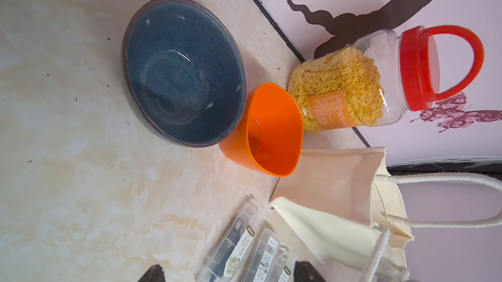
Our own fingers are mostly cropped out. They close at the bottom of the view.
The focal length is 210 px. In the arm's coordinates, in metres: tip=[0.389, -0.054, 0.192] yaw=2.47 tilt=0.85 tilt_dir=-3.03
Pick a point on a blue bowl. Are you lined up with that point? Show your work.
Blue bowl: pixel (183, 66)
Where the gripper would land if lowered vertically: (126, 220)
Offset right in the picture ≈ 0.057 m
Offset up in the picture ≈ 0.173 m
Picture right, in the arm's axes = (cos(yaw), sin(yaw)) = (cos(2.47), sin(2.47)) = (-0.783, 0.622)
Picture up, in the arm's axes = (-sin(yaw), cos(yaw)) = (-0.622, -0.783)
Move = offset right × picture right + offset up × picture up = 0.057 × (-0.783, 0.622) + 0.173 × (-0.622, -0.783) = (-0.152, -0.100) m
New position = tip + move = (0.389, -0.054) + (-0.152, -0.100) = (0.237, -0.154) m
Distance to move = √((-0.152)² + (-0.100)²) = 0.182 m
Lined up (within 0.02 m)? 0.182 ≥ 0.02, so no
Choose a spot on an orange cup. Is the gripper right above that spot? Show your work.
Orange cup: pixel (262, 145)
Where the gripper would land if lowered vertically: (126, 220)
Offset right in the picture ≈ 0.205 m
Offset up in the picture ≈ 0.091 m
Picture right, in the arm's axes = (cos(yaw), sin(yaw)) = (cos(2.47), sin(2.47)) = (-0.783, 0.622)
Picture up, in the arm's axes = (-sin(yaw), cos(yaw)) = (-0.622, -0.783)
Move = offset right × picture right + offset up × picture up = 0.205 × (-0.783, 0.622) + 0.091 × (-0.622, -0.783) = (-0.217, 0.056) m
New position = tip + move = (0.389, -0.054) + (-0.217, 0.056) = (0.172, 0.002) m
Distance to move = √((-0.217)² + 0.056²) = 0.224 m
Lined up (within 0.02 m)? 0.224 ≥ 0.02, so no
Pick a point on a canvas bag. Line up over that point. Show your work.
Canvas bag: pixel (338, 201)
Where the gripper would land if lowered vertically: (126, 220)
Offset right in the picture ≈ 0.252 m
Offset up in the picture ≈ 0.010 m
Picture right, in the arm's axes = (cos(yaw), sin(yaw)) = (cos(2.47), sin(2.47)) = (-0.783, 0.622)
Picture up, in the arm's axes = (-sin(yaw), cos(yaw)) = (-0.622, -0.783)
Move = offset right × picture right + offset up × picture up = 0.252 × (-0.783, 0.622) + 0.010 × (-0.622, -0.783) = (-0.204, 0.149) m
New position = tip + move = (0.389, -0.054) + (-0.204, 0.149) = (0.185, 0.095) m
Distance to move = √((-0.204)² + 0.149²) = 0.253 m
Lined up to begin with (within 0.02 m)? 0.253 ≥ 0.02, so no
